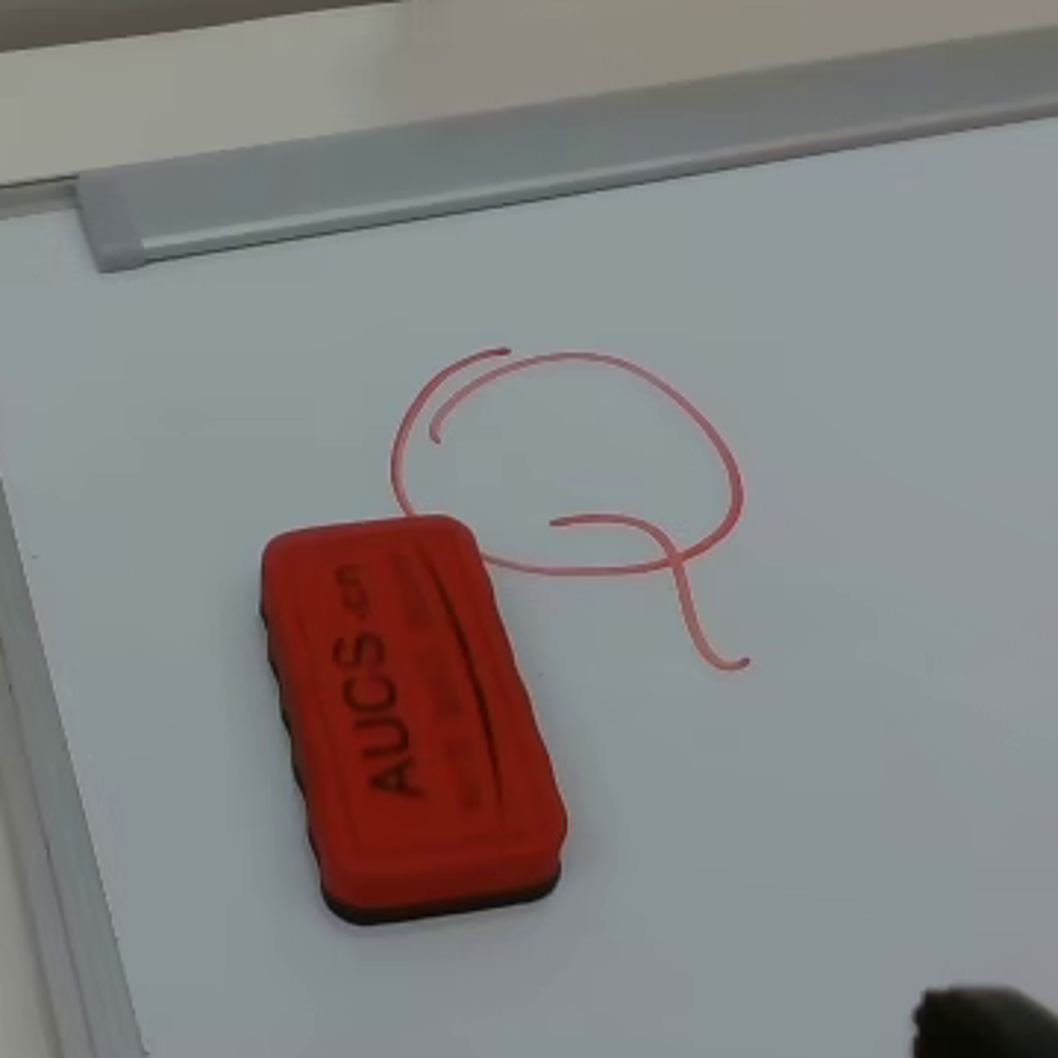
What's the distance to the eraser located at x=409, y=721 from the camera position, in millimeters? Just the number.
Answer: 432
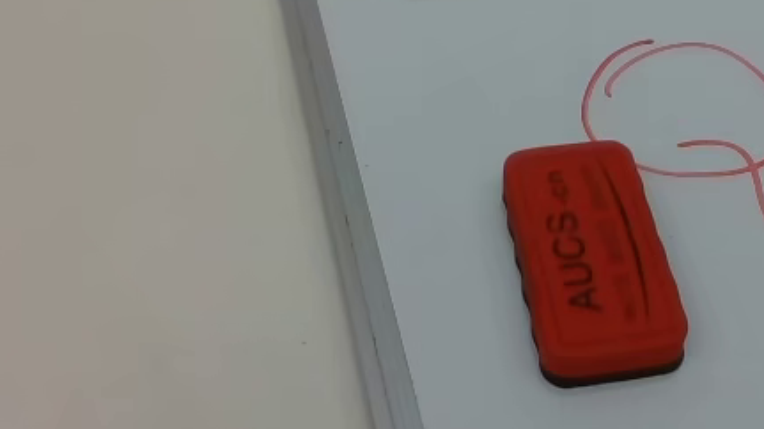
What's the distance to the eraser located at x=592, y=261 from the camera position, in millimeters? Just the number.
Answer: 433
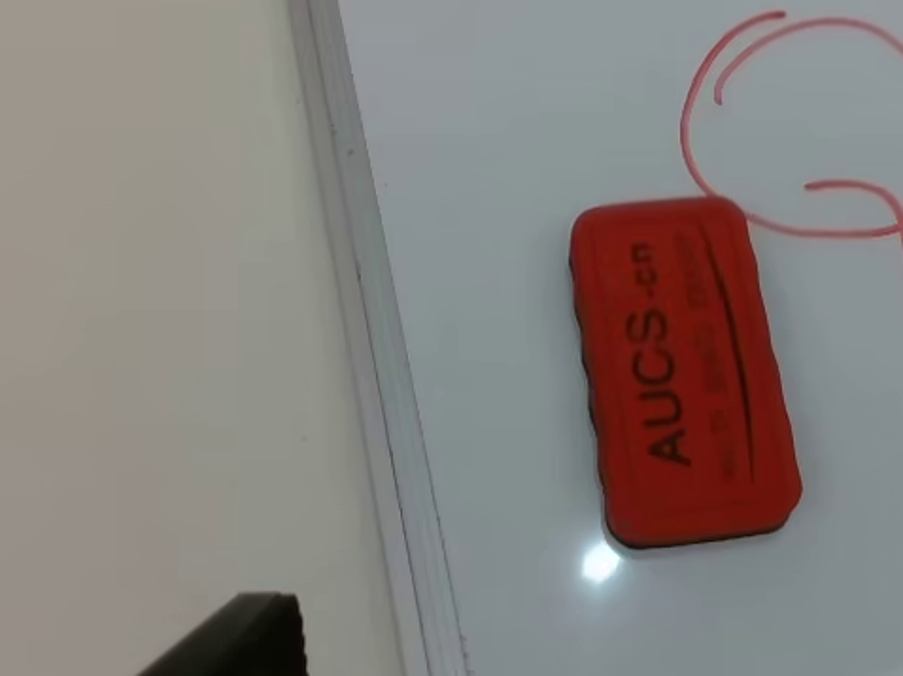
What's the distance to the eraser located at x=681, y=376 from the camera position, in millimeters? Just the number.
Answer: 351
